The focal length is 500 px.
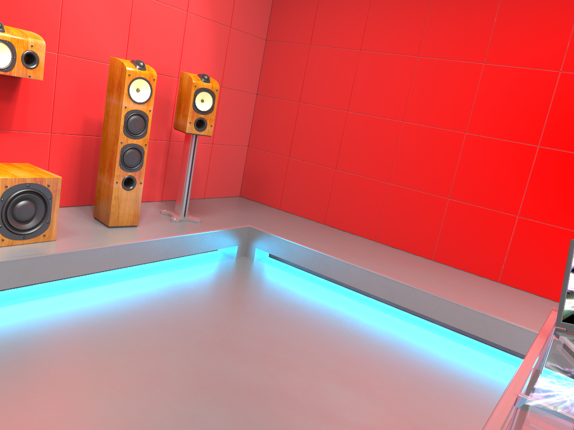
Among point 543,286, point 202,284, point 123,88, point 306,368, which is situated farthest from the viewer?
point 543,286

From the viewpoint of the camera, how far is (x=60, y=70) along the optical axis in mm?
3131

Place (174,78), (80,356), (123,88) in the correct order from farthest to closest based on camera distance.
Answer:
(174,78) → (123,88) → (80,356)

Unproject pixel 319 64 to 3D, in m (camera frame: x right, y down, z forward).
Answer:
(0.28, -1.31, 4.32)

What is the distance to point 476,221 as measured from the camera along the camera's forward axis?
366 centimetres

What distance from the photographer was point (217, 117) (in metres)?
4.37

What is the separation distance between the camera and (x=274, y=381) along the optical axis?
223cm

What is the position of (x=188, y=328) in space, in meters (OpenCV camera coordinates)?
(-0.51, 0.59, 2.56)

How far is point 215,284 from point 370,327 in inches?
40.3

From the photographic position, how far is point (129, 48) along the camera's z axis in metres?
3.48

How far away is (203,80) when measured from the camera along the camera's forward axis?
341cm

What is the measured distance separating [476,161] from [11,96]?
311cm

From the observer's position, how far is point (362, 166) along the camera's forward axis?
4147mm

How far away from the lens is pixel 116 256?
289 cm

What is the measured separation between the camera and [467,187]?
3.68m

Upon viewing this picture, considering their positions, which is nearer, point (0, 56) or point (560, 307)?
point (560, 307)

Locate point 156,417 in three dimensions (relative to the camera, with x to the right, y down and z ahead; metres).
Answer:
(-0.48, 0.75, 1.84)

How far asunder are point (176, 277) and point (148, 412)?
4.64 feet

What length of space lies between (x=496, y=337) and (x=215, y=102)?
236 centimetres

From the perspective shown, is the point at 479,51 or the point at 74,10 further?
the point at 479,51

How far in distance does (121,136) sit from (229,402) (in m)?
1.77

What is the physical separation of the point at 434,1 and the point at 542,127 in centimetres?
123
